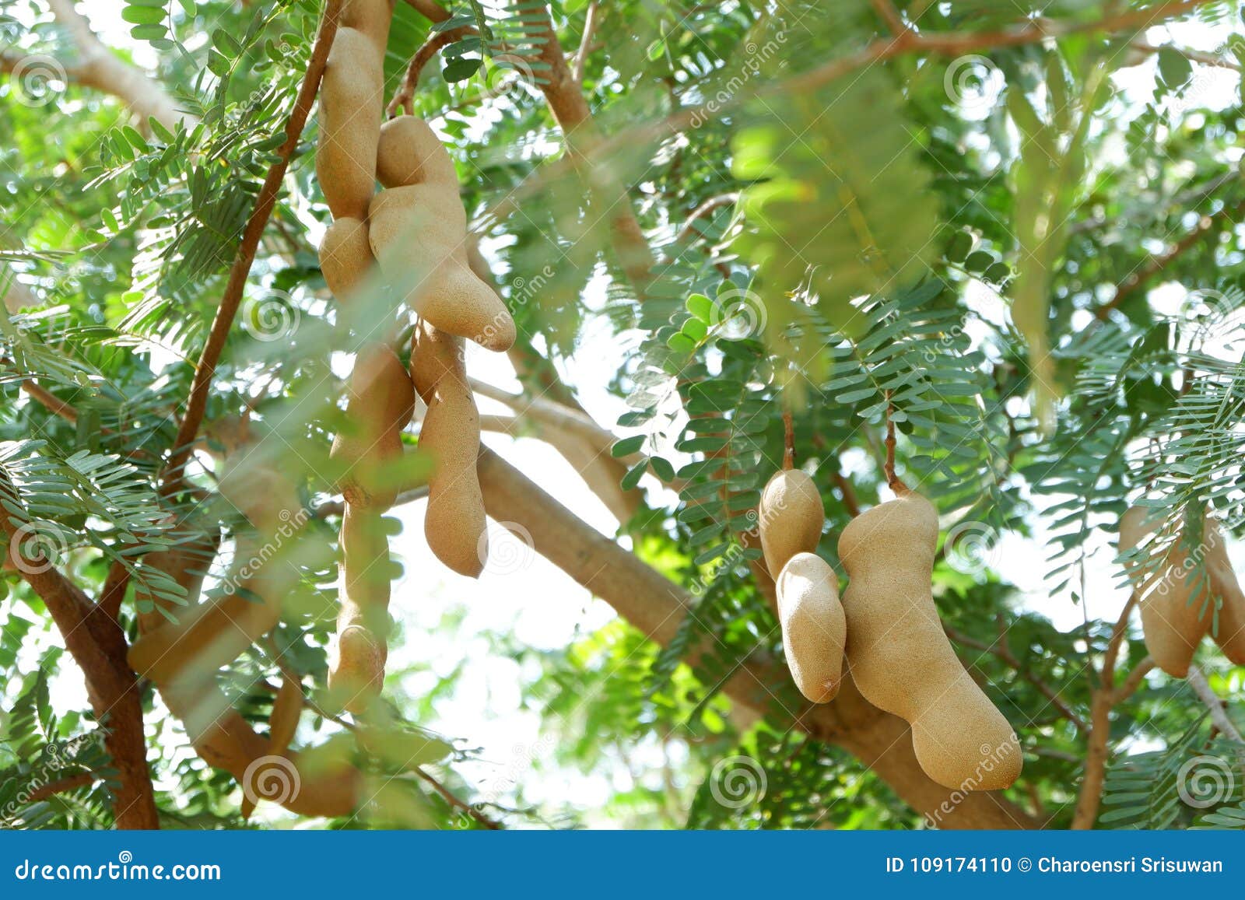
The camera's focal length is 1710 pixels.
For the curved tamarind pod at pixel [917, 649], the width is 29 millimeters.
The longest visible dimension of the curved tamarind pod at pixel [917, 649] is 85 millimeters.
